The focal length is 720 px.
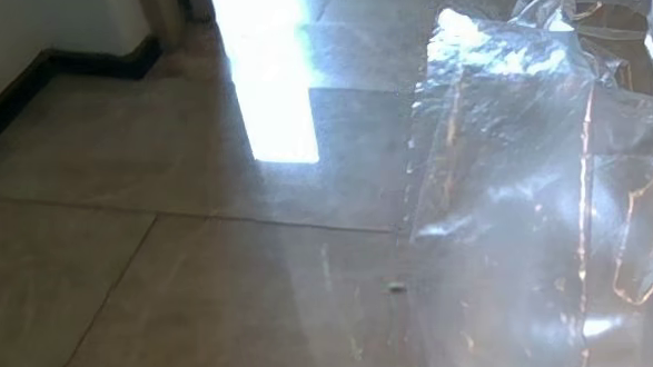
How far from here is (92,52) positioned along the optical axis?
152.2 centimetres

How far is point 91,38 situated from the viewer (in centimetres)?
150.2

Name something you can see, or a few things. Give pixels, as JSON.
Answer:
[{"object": "trash bag", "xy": [602, 200]}]

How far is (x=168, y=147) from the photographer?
134.0 cm

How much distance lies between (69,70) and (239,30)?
13.33 inches

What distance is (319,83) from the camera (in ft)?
4.737

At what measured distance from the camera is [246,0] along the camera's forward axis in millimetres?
1743

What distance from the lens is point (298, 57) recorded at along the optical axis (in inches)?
60.13

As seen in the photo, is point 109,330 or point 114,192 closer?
point 109,330

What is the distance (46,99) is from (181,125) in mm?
286

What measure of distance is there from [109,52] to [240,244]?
57.7 cm

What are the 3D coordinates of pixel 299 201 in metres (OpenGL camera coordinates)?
(-0.040, -0.032, -1.184)

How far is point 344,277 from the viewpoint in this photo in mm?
1043

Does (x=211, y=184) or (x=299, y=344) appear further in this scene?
(x=211, y=184)

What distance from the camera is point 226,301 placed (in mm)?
1038

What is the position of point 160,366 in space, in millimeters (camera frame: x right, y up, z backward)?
(-211, -238, -970)

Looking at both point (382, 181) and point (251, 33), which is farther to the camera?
point (251, 33)

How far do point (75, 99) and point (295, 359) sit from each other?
781mm
